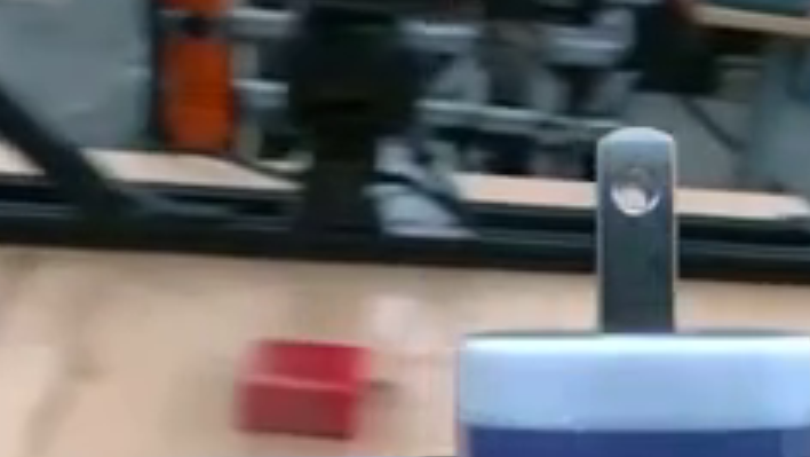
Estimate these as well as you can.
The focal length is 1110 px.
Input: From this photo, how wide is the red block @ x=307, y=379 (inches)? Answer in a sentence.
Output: A gripper closing on the red block @ x=307, y=379 needs an opening of about 2.1 in.
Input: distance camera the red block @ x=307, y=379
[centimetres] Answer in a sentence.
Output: In this image, the depth of the red block @ x=307, y=379 is roughly 50.2 cm.
